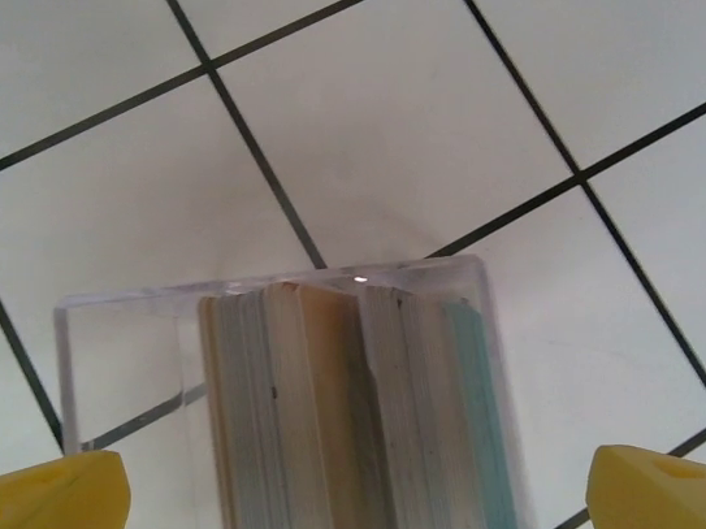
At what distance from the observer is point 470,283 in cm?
18.0

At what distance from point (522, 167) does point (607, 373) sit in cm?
8.0

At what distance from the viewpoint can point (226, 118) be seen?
0.604 ft

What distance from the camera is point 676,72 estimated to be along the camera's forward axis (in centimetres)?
20.4

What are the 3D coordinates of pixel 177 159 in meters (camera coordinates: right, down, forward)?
(-0.061, -0.037, 0.180)

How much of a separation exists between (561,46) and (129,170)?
0.168 meters

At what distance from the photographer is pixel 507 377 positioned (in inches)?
6.93

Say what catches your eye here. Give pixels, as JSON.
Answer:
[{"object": "clear case", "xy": [87, 399]}]

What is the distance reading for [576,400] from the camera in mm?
177

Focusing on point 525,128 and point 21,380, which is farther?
point 525,128

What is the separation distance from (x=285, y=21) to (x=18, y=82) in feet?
0.318

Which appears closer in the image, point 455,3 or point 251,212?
point 251,212

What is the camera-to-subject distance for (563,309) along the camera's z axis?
18.2cm

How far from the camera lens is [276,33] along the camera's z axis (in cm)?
19.2

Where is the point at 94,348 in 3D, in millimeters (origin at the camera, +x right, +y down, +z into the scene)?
(-85, 28, 165)

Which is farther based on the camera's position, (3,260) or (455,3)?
(455,3)

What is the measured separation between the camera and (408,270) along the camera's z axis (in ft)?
0.588

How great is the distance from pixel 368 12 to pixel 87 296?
0.144 metres
